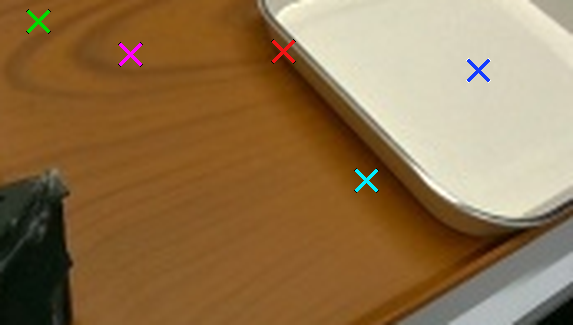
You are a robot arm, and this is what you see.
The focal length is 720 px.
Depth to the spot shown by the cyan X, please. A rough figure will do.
Looks like 26 centimetres.
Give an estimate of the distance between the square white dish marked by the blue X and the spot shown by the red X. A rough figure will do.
Around 9 centimetres, point to point.
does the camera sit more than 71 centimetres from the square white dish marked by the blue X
No
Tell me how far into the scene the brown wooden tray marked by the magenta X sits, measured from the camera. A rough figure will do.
28 centimetres, roughly.
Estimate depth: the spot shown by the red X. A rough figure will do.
Somewhere near 29 centimetres.
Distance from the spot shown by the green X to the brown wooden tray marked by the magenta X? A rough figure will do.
About 4 centimetres.
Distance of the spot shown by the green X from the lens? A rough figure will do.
Roughly 28 centimetres.
